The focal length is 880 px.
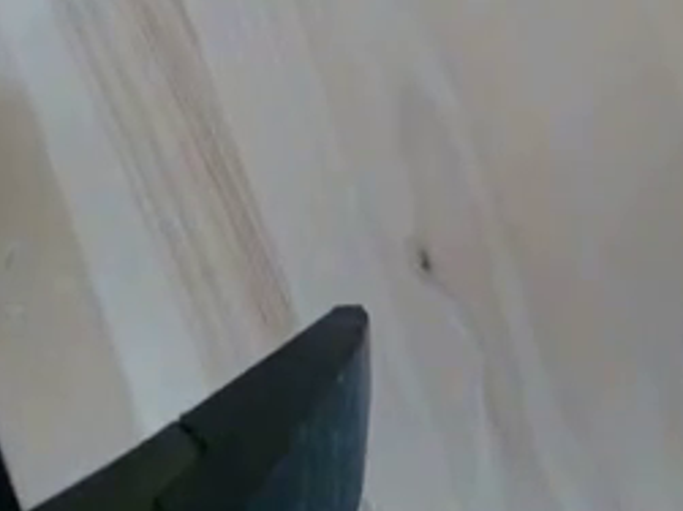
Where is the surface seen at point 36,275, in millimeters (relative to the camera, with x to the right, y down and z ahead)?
(-67, 4, 208)

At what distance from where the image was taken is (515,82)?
0.14 m

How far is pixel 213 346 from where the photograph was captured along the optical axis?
7.25 inches

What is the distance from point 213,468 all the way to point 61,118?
144 mm

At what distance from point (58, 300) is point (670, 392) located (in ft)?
0.44

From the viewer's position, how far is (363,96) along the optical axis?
15.8 centimetres

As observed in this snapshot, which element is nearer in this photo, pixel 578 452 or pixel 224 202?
pixel 578 452

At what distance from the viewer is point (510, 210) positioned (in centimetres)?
14.6

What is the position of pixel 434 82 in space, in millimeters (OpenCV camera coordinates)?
(16, -30, 150)

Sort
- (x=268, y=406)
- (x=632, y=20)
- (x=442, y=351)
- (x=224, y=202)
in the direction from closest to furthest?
(x=268, y=406)
(x=632, y=20)
(x=442, y=351)
(x=224, y=202)

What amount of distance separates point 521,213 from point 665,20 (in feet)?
0.13

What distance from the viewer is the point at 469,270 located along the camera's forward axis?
0.15m

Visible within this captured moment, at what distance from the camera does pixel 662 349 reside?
0.448 ft

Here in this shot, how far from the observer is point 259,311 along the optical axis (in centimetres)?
17.7

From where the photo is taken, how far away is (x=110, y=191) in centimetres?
19.3

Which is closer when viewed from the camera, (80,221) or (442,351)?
(442,351)

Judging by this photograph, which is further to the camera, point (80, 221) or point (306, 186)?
point (80, 221)

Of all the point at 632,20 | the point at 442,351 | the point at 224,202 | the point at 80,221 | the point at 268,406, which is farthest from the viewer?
the point at 80,221

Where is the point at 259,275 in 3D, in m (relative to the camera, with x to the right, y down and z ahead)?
(-0.015, 0.004, 0.176)

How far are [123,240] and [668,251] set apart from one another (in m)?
0.11

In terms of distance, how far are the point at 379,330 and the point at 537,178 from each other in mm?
42

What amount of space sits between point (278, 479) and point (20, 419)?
6.38 inches

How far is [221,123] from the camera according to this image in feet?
0.57
